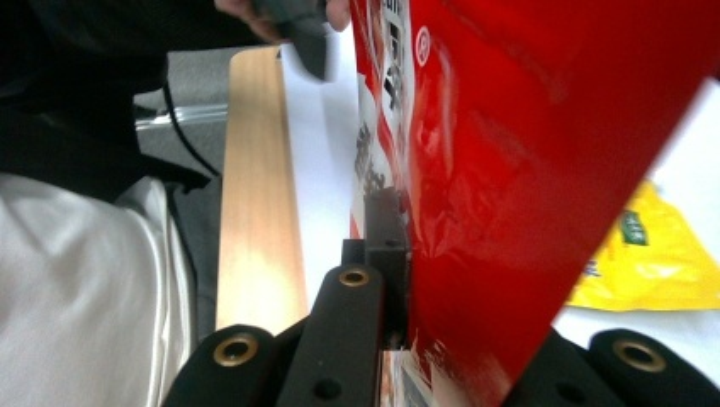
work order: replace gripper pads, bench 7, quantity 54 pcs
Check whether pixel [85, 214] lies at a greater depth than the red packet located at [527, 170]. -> Yes
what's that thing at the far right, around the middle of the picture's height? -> it's a yellow packet with a small dark green patch on it.
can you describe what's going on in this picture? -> a black gripper is up against a shiny red packet that fills much of the view. there's a yellow packet on a white surface to the right, and a wooden edge runs down the left of the white surface. someone's hand is holding a dark object at the top, and there's pale fabric at the lower left.
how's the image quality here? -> a bit soft, with bright washed-out patches
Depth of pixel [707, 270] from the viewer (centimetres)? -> 26.4 cm
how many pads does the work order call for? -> 54 pcs
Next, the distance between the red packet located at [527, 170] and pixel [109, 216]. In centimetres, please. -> 36.7 cm
